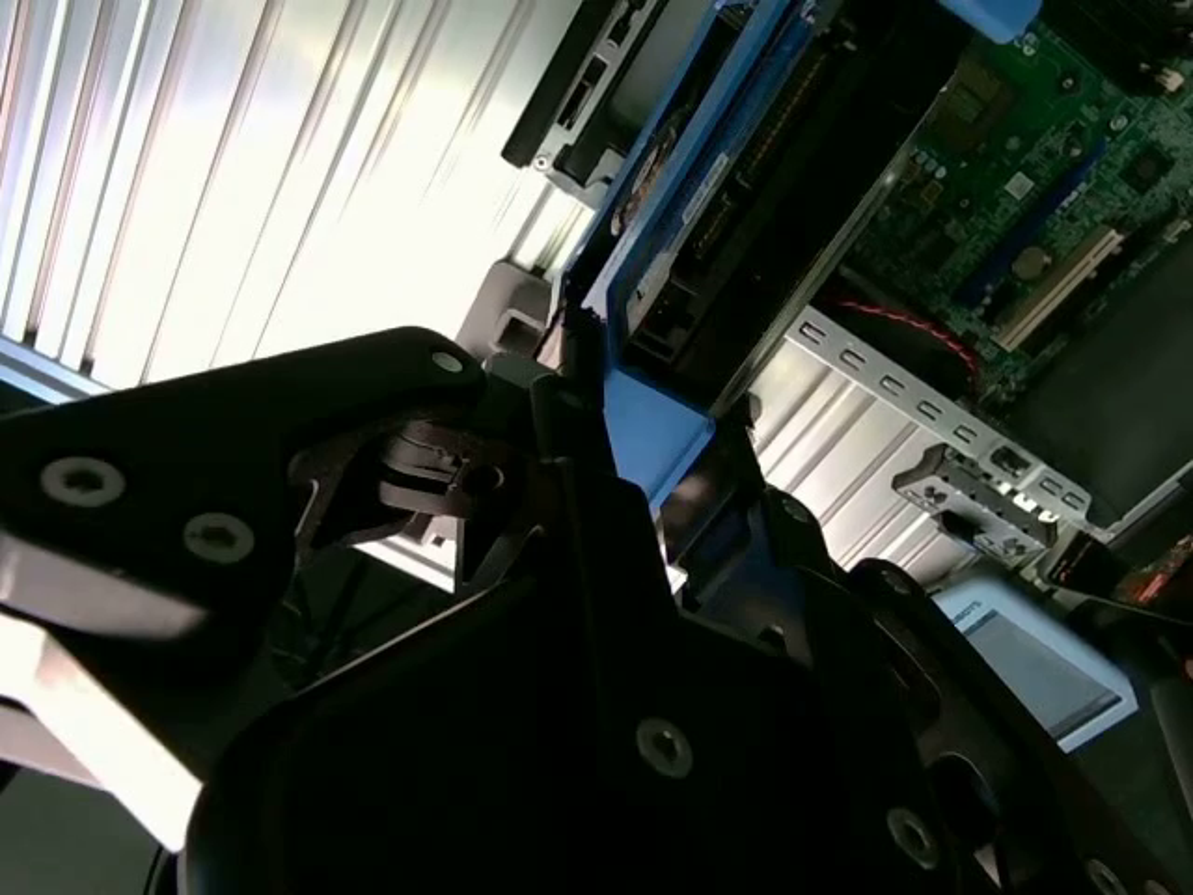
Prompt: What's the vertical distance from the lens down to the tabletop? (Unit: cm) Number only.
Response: 46.1

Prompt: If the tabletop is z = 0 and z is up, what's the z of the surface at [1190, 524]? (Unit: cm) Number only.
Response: 17.3

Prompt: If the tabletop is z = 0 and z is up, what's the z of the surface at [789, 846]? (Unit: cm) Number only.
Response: 42.1

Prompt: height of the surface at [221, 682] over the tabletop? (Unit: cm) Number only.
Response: 41.6

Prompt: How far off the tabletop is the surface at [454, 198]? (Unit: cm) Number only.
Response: 0.0

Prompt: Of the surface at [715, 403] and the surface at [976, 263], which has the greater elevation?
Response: surface at [715, 403]

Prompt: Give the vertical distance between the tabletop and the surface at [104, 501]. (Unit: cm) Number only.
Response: 40.9

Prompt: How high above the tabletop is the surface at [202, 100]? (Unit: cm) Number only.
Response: 0.0

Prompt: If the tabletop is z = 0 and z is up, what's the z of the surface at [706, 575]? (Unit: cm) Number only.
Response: 36.3

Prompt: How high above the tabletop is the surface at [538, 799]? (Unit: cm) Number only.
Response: 42.2

